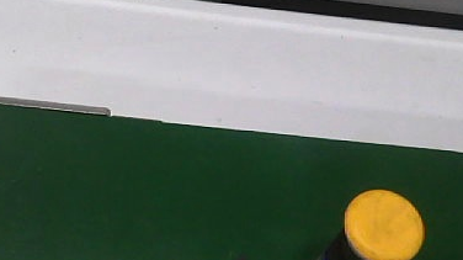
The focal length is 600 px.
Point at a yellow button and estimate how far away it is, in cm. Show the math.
Location: (384, 226)
Endpoints: (345, 227), (424, 227)
Apparent size = 424 - 345 = 79 px
True size ≈ 3.5 cm
Depth = focal length · true size / apparent size = 600 · 3.5 / 79 = 26.6 cm
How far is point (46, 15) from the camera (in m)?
0.489
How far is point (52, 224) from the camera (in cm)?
34.6
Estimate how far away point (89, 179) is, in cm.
36.1
